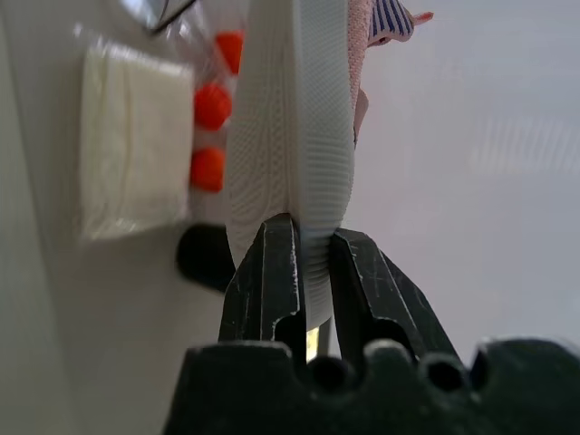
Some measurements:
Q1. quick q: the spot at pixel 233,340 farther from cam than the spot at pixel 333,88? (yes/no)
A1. No

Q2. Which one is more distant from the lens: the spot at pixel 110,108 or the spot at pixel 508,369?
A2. My answer is the spot at pixel 110,108.

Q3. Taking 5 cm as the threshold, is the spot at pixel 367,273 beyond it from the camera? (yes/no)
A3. Yes

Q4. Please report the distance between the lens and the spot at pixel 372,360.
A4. That's 5.9 cm.

